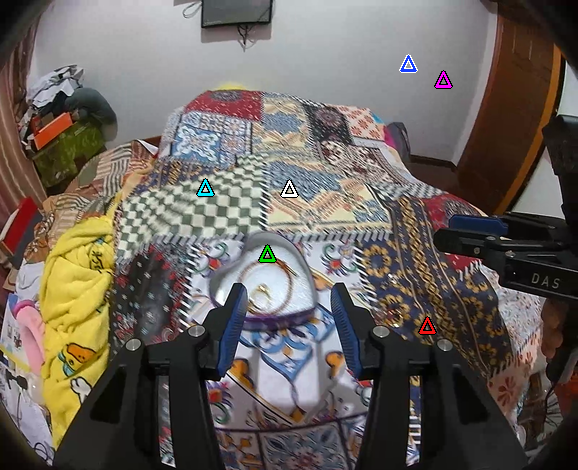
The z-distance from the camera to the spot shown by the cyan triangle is 29.4 cm.
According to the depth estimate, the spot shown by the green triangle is 22.8 cm from the camera.
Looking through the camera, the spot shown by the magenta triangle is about 112.3 cm away.
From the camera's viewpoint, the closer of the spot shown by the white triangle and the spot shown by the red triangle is the spot shown by the red triangle.
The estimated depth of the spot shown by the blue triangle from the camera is 106.5 cm.
